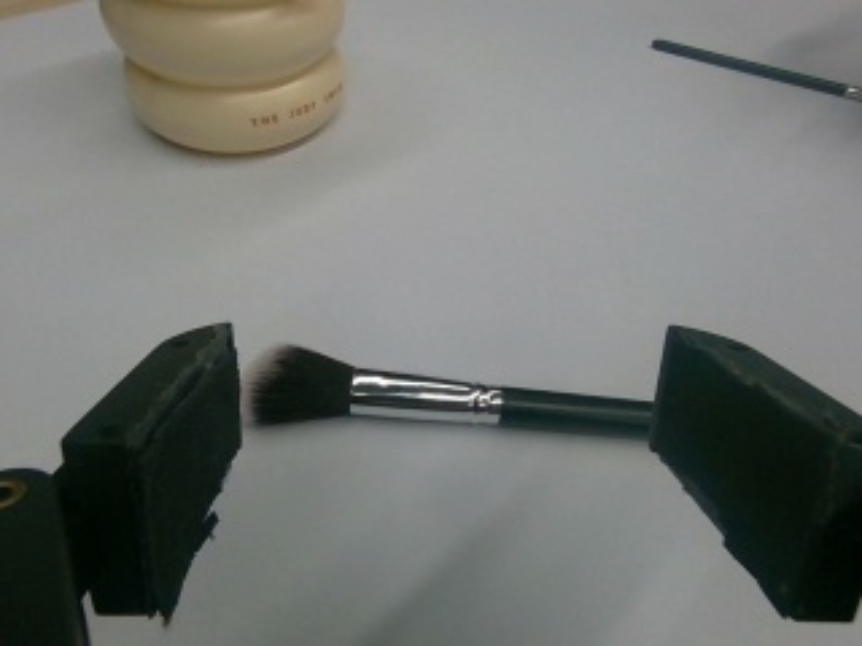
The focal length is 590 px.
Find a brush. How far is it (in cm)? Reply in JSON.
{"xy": [305, 386], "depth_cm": 18.2}
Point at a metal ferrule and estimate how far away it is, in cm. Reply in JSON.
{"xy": [397, 397], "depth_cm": 18.4}
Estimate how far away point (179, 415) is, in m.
0.07
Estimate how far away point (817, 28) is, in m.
0.41
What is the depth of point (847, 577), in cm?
6.8
